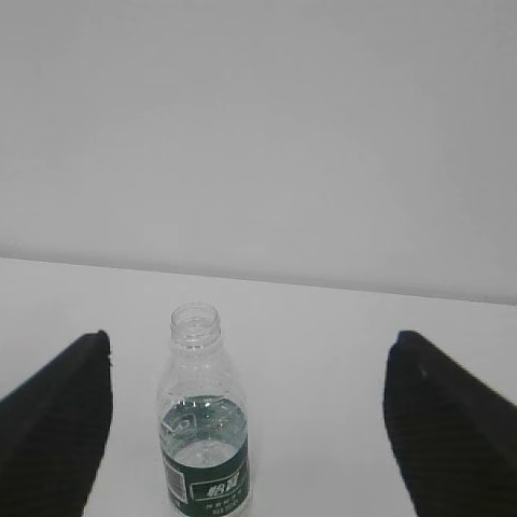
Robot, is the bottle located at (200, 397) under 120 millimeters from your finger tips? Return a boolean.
false

